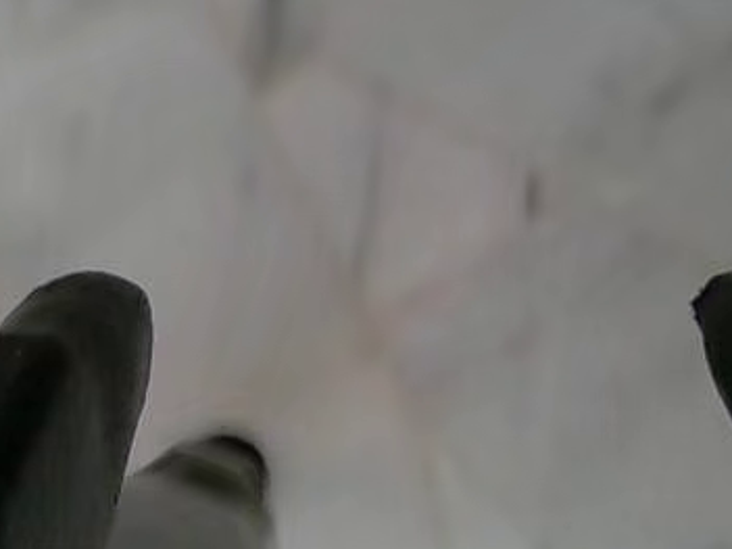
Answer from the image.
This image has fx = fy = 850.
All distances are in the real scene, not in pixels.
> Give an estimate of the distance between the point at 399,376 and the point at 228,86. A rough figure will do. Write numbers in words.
Twenty-eight centimetres.
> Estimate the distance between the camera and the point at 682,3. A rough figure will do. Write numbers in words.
Eighty-five centimetres.
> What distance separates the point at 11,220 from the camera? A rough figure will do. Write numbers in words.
Sixty-four centimetres.
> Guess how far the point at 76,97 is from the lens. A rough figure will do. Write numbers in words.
Sixty-five centimetres.
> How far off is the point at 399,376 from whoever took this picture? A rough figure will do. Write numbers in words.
Seventy-one centimetres.
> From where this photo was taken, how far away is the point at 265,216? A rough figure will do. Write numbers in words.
Sixty-eight centimetres.
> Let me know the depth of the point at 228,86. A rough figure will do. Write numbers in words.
Sixty-seven centimetres.
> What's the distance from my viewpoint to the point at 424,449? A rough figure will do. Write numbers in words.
Seventy-one centimetres.
